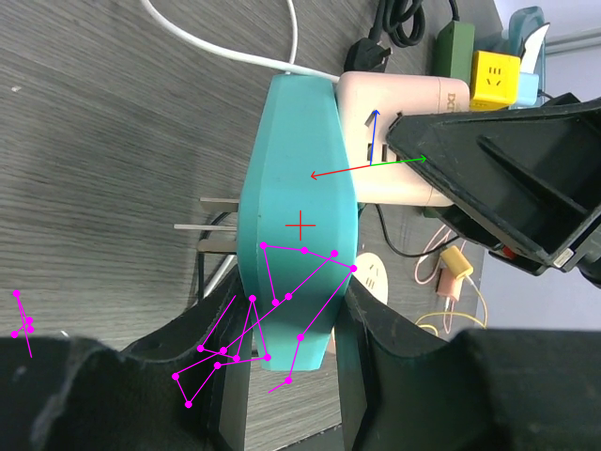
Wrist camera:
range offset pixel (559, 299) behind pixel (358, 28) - 37.6 centimetres
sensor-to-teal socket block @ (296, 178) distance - 10.0 centimetres
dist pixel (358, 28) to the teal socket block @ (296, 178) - 31.2 centimetres
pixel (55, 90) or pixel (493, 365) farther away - pixel (55, 90)
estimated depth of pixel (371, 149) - 15.9 centimetres
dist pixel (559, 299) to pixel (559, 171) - 72.8 centimetres
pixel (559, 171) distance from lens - 14.8 centimetres
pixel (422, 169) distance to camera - 15.1 centimetres
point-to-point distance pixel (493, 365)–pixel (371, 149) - 13.3 centimetres
